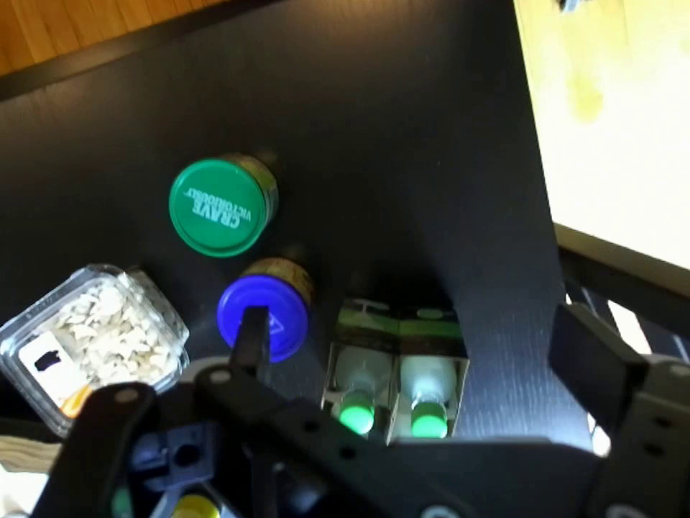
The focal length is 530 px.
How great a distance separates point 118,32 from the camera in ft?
3.704

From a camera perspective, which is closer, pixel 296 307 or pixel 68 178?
pixel 296 307

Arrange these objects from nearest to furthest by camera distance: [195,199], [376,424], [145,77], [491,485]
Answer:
[491,485]
[376,424]
[195,199]
[145,77]

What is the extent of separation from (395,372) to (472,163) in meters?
0.198

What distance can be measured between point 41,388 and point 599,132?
1.114 m

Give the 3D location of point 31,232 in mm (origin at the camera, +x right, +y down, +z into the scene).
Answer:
(-337, -28, 547)

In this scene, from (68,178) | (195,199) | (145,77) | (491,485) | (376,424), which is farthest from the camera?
(68,178)

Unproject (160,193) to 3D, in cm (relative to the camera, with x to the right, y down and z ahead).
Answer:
(-18.5, -6.5, 51.9)

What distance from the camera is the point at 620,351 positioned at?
0.131 meters

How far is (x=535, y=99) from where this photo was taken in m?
1.133

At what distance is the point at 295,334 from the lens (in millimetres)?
477

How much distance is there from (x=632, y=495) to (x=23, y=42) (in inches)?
56.41

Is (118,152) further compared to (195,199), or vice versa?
(118,152)

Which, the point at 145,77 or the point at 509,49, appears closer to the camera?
the point at 509,49

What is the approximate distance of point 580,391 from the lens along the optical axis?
148 mm

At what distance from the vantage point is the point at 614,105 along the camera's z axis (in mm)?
1120

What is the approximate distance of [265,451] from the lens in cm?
9.1

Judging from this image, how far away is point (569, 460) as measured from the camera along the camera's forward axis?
0.094 m

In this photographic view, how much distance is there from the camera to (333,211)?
1.659 ft

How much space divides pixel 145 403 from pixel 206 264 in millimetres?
446

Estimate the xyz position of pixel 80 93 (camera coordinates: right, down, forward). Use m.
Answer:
(-0.258, -0.161, 0.500)

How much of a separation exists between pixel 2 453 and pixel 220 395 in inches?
21.46

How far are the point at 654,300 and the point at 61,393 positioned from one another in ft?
1.769
